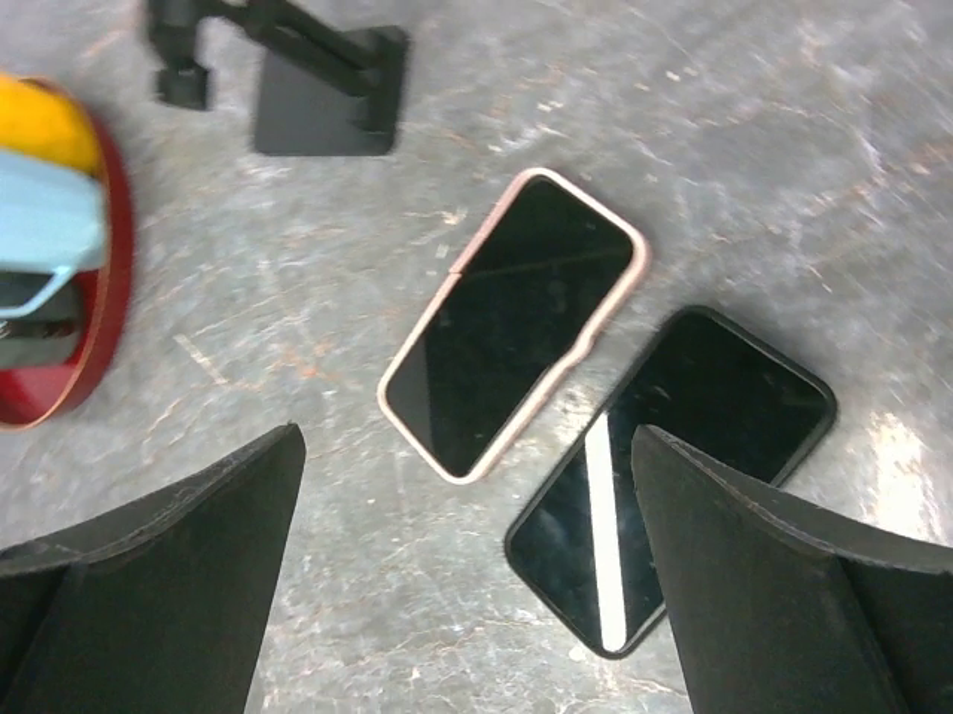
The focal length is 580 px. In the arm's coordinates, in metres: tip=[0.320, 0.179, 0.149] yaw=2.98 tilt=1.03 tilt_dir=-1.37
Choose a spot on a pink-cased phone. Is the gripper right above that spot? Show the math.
Pink-cased phone: at (544, 387)
Going straight down, the gripper lands at: (614, 419)
Offset right in the image: about -0.032 m
Offset up in the image: about 0.015 m
Image right, in the arm's axes = (cos(yaw), sin(yaw)) = (cos(2.98), sin(2.98)) = (-0.987, 0.161)
Image up, in the arm's axes = (-sin(yaw), cos(yaw)) = (-0.161, -0.987)
Move = offset right * image right + offset up * image up = -0.032 * (-0.987, 0.161) + 0.015 * (-0.161, -0.987) = (0.029, -0.020) m
New position = tip + move = (0.320, 0.179) + (0.029, -0.020) = (0.349, 0.159) m
Distance to move = sqrt(0.029^2 + (-0.020)^2) = 0.035 m
Lined up (within 0.02 m)? 0.035 >= 0.02, so no
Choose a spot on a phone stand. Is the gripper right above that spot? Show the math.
Phone stand: at (332, 85)
Going straight down, the gripper lands at: (614, 419)
Offset right in the image: about -0.127 m
Offset up in the image: about 0.170 m
Image right, in the arm's axes = (cos(yaw), sin(yaw)) = (cos(2.98), sin(2.98)) = (-0.987, 0.161)
Image up, in the arm's axes = (-sin(yaw), cos(yaw)) = (-0.161, -0.987)
Move = offset right * image right + offset up * image up = -0.127 * (-0.987, 0.161) + 0.170 * (-0.161, -0.987) = (0.098, -0.188) m
New position = tip + move = (0.320, 0.179) + (0.098, -0.188) = (0.418, -0.009) m
Distance to move = sqrt(0.098^2 + (-0.188)^2) = 0.212 m
Lined up (within 0.02 m)? 0.212 >= 0.02, so no
